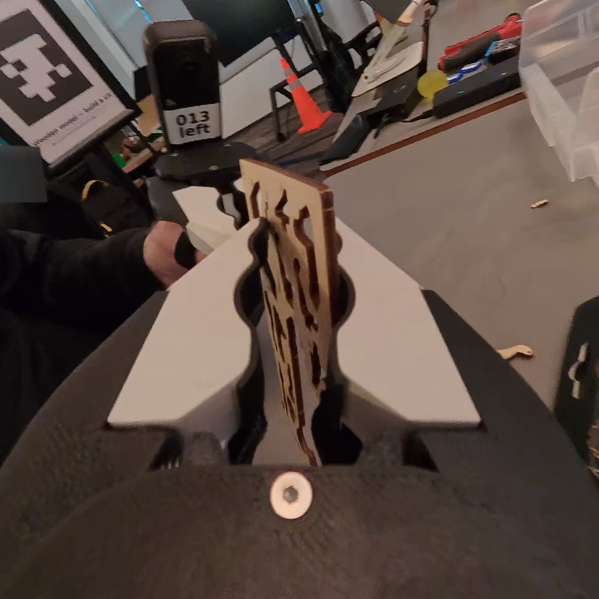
Checking: how far is the surface at (530,266) from my camera right now? -> 0.25 metres
I want to know how far the surface at (414,427) is from the camera. -> 0.07 metres
how far away is the surface at (530,266) from the surface at (414,427) -> 0.24 metres
How far do you reckon the surface at (267,10) is from the surface at (232,173)? -> 3.72 metres
